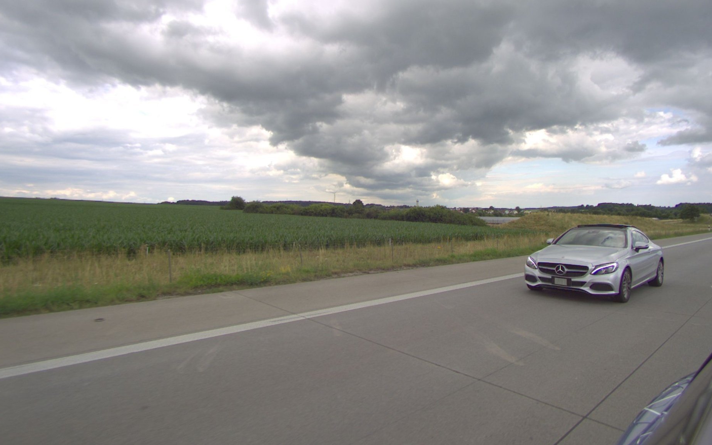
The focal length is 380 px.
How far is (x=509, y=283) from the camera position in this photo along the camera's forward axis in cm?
918

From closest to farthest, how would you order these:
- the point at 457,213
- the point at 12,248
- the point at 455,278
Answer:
the point at 455,278 < the point at 12,248 < the point at 457,213

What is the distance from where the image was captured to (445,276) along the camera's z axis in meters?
10.2

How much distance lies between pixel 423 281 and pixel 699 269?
9.63 meters

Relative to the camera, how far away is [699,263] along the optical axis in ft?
43.9

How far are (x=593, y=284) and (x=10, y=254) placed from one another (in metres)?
22.4

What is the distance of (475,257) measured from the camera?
49.0 feet

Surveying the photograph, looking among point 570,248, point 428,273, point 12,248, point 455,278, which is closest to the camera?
point 570,248

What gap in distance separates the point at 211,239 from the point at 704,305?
22.1m

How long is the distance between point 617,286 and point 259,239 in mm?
21382

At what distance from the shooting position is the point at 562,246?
8261 mm

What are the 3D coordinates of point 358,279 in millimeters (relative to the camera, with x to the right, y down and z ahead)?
(56, 1366, 9534)

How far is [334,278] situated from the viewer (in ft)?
31.6

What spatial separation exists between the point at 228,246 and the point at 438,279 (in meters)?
17.9

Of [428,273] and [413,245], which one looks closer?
[428,273]

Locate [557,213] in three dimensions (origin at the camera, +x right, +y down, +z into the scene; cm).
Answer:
(3867, -165, 7421)

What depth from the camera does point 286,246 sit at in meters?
27.6

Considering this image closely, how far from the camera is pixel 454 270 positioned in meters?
11.4

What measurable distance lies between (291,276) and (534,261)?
563 cm

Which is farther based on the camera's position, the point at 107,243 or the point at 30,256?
the point at 107,243

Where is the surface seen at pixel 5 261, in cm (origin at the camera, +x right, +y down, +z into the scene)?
(-1603, 170, 1721)

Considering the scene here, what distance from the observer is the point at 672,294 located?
787 cm
